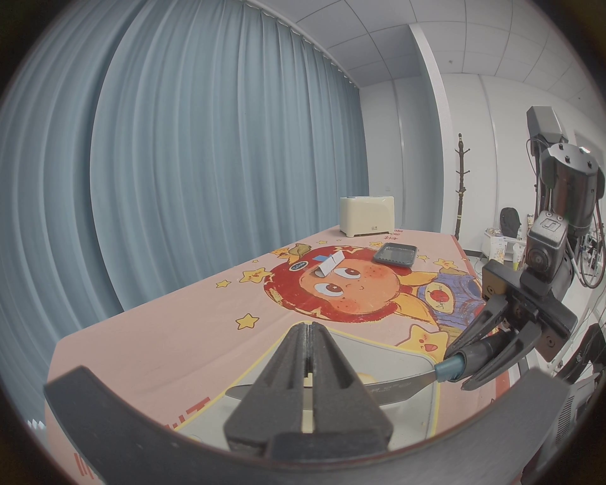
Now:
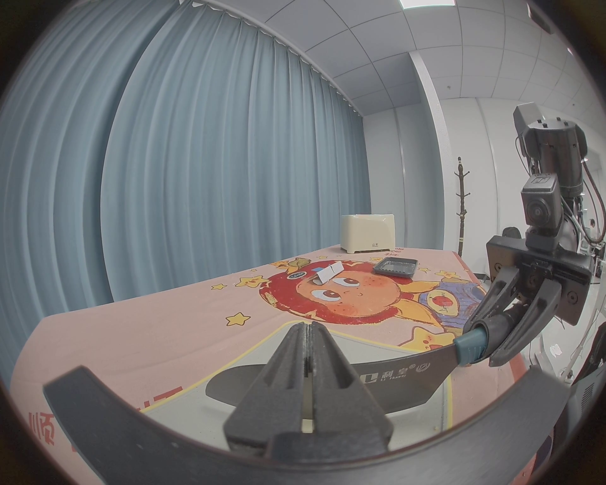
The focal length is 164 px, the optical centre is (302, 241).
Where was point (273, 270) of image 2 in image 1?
[275, 260]
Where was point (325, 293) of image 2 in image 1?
[327, 287]
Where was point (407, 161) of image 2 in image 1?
[406, 135]
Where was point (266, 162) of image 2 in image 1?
[259, 141]
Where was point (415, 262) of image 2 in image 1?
[414, 249]
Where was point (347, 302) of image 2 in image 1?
[349, 297]
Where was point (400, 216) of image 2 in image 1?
[398, 191]
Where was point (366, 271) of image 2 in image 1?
[367, 259]
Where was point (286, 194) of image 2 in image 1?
[282, 173]
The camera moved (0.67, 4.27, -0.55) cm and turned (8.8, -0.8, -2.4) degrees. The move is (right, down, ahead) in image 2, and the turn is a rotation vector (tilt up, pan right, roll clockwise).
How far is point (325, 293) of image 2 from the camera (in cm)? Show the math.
Match in image 1: (327, 287)
Lens distortion: small
Corrected for the turn = (327, 287) rotated by (-8.8, 0.8, 2.4) degrees = (328, 317)
Disparity in y = 317 - 293 = 24 px
Pixels from centre = 317 - 241 = 76 px
Depth = (focal length * move down - pixels from centre * move ahead) / disparity = (164 * 4.27 - 76 * (-0.55)) / 24 = (700.28 - (-41.8)) / 24 = 742.08 / 24 = 30.9 cm
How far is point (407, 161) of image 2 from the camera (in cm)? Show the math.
Match in image 1: (406, 135)
Lens distortion: too large to triangulate
Estimated depth ~ 224.8 cm
